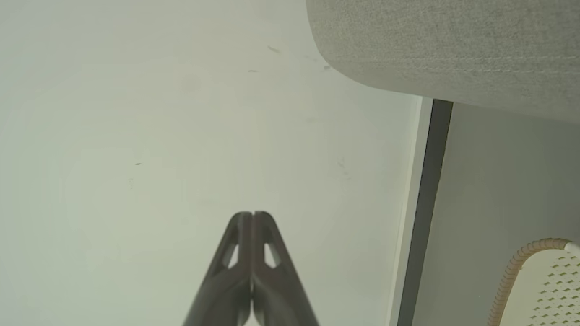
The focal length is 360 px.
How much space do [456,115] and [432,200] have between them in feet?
0.575

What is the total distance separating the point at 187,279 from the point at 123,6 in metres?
0.502

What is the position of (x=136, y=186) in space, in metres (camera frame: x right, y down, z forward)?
(-0.279, 0.041, 0.629)

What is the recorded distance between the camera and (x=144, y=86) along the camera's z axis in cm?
58.3

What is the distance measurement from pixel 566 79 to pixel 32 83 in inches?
25.95

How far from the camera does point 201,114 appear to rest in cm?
61.1

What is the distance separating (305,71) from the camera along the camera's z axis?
621mm

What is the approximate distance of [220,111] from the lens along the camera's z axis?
617 millimetres

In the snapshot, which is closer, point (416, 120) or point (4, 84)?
point (4, 84)

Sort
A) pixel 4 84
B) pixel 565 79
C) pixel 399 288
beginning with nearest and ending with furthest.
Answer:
pixel 565 79
pixel 4 84
pixel 399 288

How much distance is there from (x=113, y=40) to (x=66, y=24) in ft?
0.231

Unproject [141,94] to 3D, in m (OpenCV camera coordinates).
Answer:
(-0.242, -0.112, 0.585)

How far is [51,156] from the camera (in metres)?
0.586

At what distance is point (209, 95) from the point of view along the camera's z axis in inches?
23.83

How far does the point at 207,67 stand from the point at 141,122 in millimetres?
145

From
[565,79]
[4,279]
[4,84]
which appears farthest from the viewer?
[4,279]

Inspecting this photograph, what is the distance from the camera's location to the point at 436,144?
2.297ft

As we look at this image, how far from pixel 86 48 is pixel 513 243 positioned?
2.421ft

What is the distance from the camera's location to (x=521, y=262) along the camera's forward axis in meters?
0.387

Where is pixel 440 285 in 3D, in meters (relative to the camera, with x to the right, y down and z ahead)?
(0.323, 0.260, 0.747)

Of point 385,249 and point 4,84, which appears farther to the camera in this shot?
point 385,249

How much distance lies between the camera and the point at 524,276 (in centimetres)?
39.3

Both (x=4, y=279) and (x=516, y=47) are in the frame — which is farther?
(x=4, y=279)
